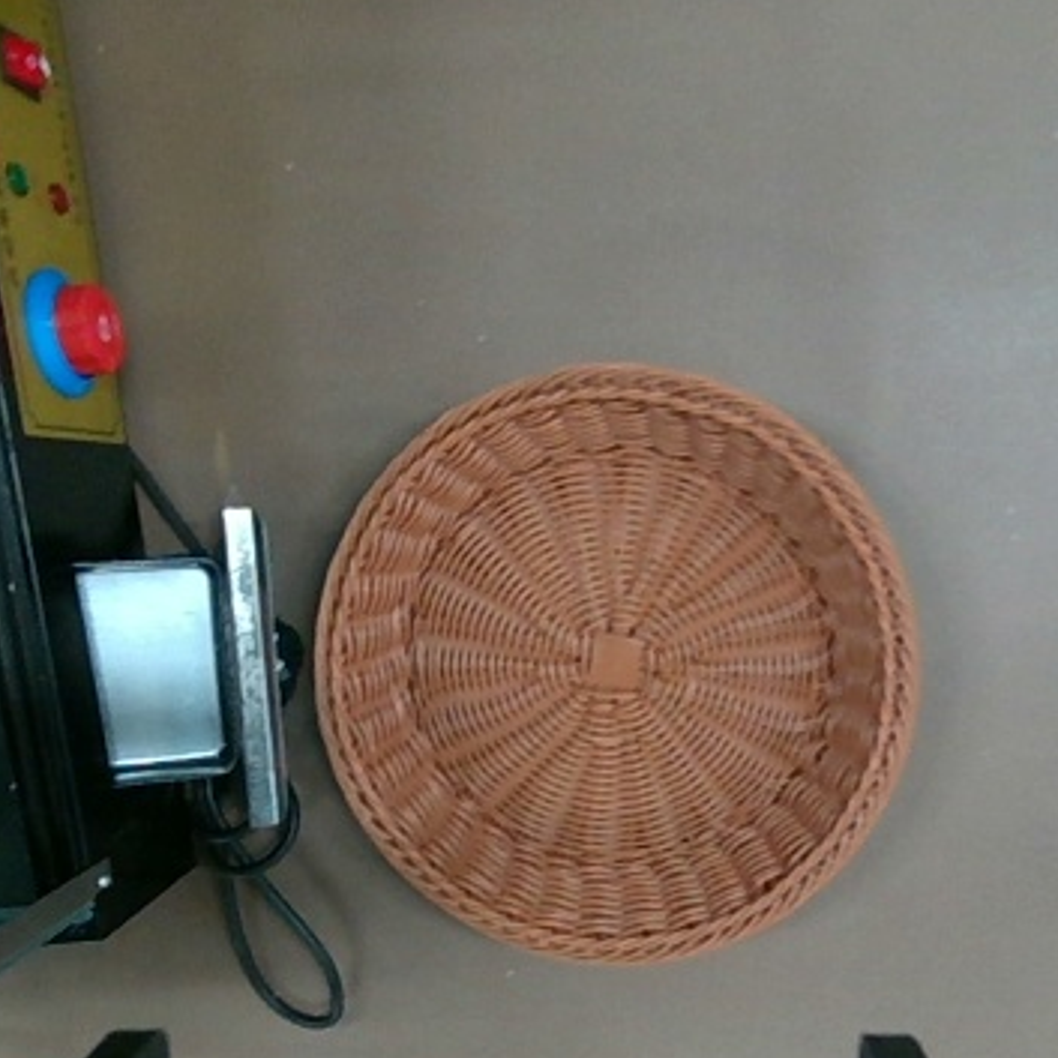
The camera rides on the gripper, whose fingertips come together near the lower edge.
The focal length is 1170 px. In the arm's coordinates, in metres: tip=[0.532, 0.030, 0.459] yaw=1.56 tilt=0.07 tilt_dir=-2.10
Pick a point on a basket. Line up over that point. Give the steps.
Basket: pixel (618, 660)
Going straight down, the gripper lands at: (637, 669)
Error right in the picture ≈ -0.009 m
Error up in the picture ≈ 0.005 m
Picture right, in the arm's axes = (cos(yaw), sin(yaw)) = (cos(1.56), sin(1.56)) = (0.011, 1.000)
Picture up, in the arm's axes = (-sin(yaw), cos(yaw)) = (-1.000, 0.011)
Move = error right × picture right + error up × picture up = -0.009 × (0.011, 1.000) + 0.005 × (-1.000, 0.011) = (-0.005, -0.009) m
New position = tip + move = (0.532, 0.030) + (-0.005, -0.009) = (0.527, 0.021) m
Distance to move = √((-0.005)² + (-0.009)²) = 0.010 m
Lined up already (within 0.02 m)? 0.010 < 0.02, so yes
